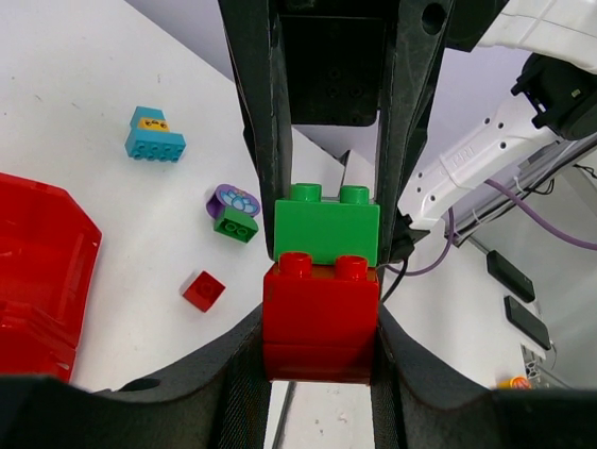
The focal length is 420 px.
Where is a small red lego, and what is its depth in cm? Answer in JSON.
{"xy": [204, 292], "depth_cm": 45.3}
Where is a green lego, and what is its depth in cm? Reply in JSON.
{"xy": [329, 229], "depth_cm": 12.5}
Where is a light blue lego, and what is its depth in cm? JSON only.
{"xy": [145, 144], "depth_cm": 49.9}
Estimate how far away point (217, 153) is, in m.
0.609
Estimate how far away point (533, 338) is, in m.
0.928
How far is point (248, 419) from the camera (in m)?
0.097
